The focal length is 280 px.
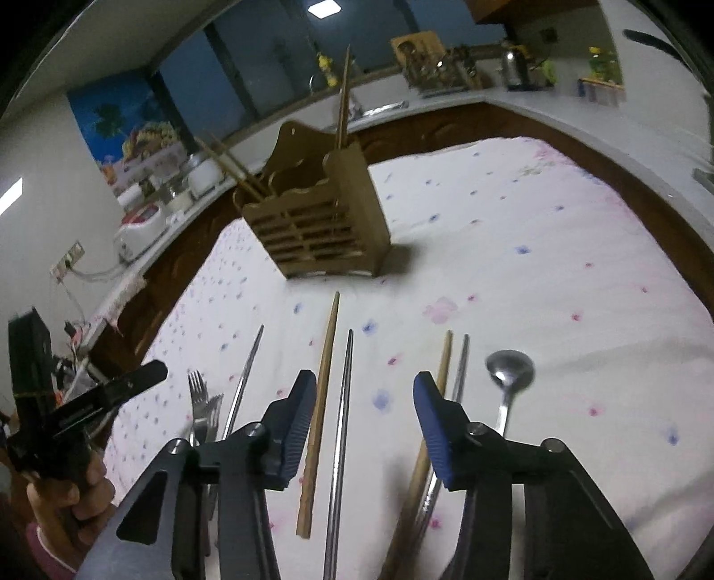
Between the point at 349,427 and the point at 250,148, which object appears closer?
the point at 349,427

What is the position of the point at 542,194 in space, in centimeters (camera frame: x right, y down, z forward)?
(25.1, -15.3, 29.8)

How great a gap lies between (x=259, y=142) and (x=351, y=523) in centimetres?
220.0

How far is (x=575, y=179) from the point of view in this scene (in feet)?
0.958

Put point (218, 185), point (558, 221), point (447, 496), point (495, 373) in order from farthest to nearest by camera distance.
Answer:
1. point (218, 185)
2. point (558, 221)
3. point (495, 373)
4. point (447, 496)

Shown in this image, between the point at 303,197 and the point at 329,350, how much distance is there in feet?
0.512

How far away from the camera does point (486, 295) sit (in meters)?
0.232

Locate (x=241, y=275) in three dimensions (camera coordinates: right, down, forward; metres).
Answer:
(-0.215, -0.053, 0.454)

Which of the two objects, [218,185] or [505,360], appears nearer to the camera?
[505,360]

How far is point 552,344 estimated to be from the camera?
173mm

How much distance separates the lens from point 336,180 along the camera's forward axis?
0.237 metres

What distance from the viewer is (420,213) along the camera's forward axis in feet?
1.220

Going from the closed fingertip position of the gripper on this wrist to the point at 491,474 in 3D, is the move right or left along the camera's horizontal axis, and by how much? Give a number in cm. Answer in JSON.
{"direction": "right", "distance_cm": 3.4}

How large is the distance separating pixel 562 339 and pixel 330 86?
1.970 meters

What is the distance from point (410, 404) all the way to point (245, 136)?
2209mm

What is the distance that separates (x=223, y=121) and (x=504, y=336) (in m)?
2.603

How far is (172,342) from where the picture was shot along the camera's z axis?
0.397 meters

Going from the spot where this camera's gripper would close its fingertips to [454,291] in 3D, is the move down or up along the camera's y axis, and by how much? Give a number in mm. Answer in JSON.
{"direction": "up", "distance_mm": 49}

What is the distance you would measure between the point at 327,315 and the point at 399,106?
1429mm

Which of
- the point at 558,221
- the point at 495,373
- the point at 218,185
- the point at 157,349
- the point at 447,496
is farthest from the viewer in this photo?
the point at 218,185

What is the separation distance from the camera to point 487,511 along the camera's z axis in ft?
0.148

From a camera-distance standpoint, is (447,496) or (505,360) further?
(505,360)

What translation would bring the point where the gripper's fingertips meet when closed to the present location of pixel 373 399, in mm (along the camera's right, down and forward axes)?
(8, 38, 76)

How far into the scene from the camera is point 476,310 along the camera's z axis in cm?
22.5

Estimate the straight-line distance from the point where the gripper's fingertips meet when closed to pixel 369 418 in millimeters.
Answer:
83

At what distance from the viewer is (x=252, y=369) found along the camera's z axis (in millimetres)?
279

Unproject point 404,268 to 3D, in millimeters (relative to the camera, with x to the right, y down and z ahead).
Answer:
(47, -40, 301)
